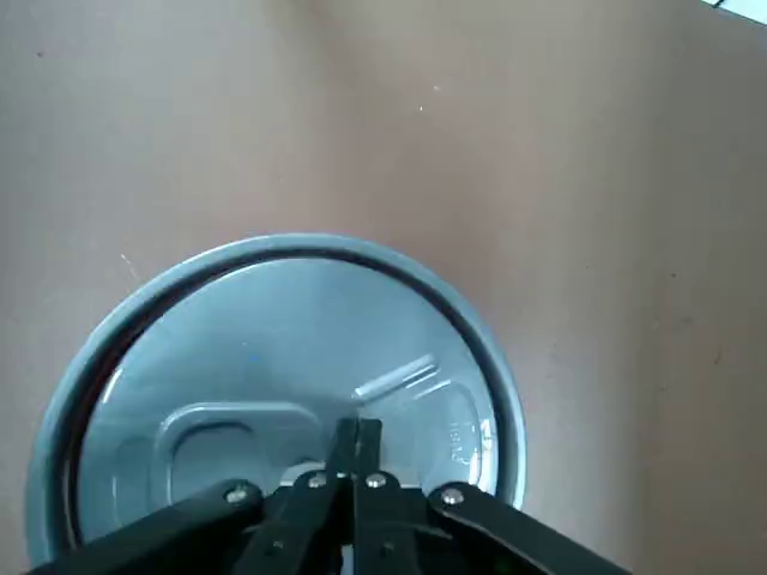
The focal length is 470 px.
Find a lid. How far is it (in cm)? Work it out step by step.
Pixel: (265, 340)
Opposite edges: (54, 399), (501, 361)
Span in the image = √((501 − 54)² + (399 − 361)²) = 449 px
True span ≈ 14.9 cm
Distance = focal length × true span / span in the image = 470 × 14.9 / 449 = 15.6 cm
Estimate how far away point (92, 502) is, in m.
0.144
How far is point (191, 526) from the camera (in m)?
0.092
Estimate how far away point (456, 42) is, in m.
0.419
